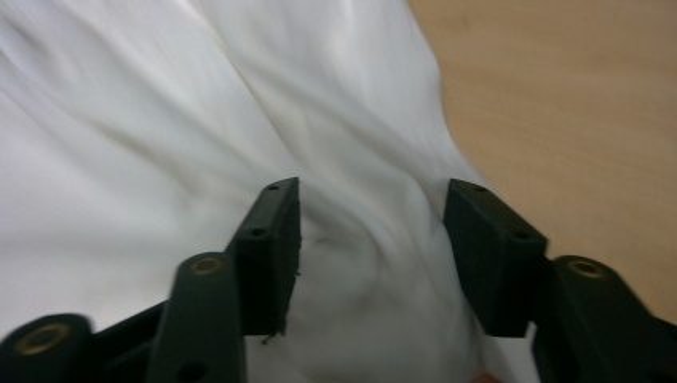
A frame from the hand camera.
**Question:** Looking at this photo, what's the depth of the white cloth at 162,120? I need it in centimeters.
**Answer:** Close to 13.5 cm.

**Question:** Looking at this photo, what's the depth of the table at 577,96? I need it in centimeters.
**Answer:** Close to 15.4 cm.

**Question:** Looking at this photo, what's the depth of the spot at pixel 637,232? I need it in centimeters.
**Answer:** Close to 12.8 cm.

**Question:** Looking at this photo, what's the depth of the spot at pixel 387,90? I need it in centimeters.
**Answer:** Close to 14.4 cm.

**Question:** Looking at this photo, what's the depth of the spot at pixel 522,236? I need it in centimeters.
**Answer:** Close to 7.3 cm.

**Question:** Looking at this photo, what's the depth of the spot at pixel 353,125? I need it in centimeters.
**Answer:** Close to 12.8 cm.

